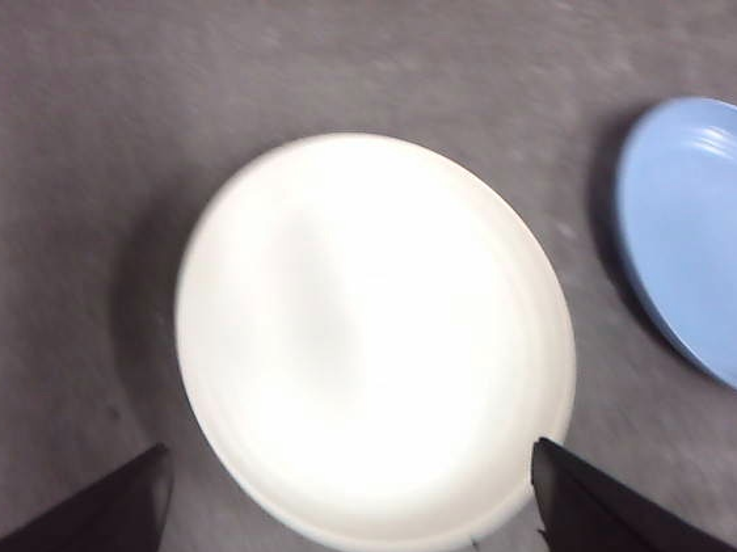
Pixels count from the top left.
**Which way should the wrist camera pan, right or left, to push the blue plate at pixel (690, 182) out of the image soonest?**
left

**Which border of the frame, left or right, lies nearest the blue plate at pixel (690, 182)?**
right

